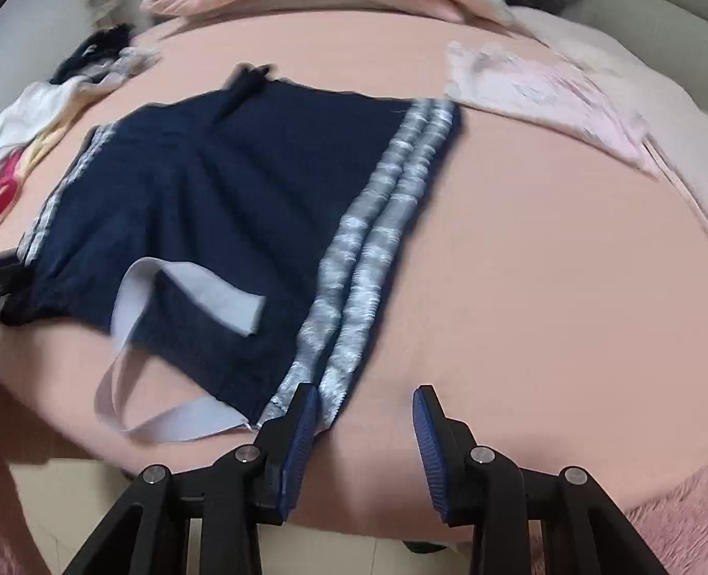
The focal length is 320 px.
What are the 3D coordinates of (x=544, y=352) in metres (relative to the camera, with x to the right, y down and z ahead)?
(0.093, 0.031, 0.135)

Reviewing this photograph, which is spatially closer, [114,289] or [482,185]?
[114,289]

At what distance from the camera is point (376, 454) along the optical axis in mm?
117

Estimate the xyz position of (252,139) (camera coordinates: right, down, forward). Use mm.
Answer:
(-77, -112, 216)

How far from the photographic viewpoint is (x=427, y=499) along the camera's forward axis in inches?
4.17

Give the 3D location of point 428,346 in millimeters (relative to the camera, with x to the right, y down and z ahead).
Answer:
(34, 26, 140)

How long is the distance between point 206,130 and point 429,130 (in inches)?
7.19

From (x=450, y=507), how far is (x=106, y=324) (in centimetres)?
18.9

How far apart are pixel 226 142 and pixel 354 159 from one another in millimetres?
104

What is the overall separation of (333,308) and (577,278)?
14.2 cm

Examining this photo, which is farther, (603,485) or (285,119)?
(285,119)

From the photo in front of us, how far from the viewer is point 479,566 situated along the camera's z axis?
1.49 inches

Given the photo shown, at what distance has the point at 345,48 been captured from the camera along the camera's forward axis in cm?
34.8

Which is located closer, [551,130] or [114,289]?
[114,289]

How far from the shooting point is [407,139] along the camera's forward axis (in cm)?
20.7

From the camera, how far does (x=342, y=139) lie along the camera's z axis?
0.690 ft

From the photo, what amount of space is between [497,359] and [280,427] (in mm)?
101

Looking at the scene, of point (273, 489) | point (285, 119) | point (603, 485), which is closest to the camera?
point (273, 489)

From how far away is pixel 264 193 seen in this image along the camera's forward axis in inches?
7.26

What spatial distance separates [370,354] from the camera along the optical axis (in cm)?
13.9

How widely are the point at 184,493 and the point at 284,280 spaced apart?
10.9cm

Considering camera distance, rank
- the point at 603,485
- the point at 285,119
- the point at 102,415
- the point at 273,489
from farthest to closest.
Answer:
the point at 285,119 → the point at 102,415 → the point at 603,485 → the point at 273,489

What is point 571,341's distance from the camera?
13.7cm
